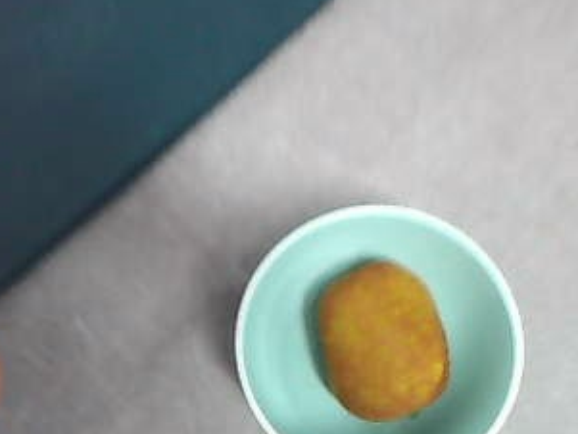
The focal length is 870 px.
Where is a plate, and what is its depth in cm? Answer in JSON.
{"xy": [52, 52], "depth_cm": 44.2}
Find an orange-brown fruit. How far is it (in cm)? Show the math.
Position in the image: (381, 338)
Edge pixels: (365, 264), (399, 418)
Size in pixels = √((399 − 365)² + (418 − 264)²) = 158 px
Physical size ≈ 6.9 cm
Depth = focal length × physical size / size in pixels = 870 × 6.9 / 158 = 38.0 cm
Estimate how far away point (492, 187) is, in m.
0.445
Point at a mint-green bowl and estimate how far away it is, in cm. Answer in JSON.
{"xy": [275, 400], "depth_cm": 39.4}
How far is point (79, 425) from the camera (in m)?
0.396
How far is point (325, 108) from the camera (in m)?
0.450
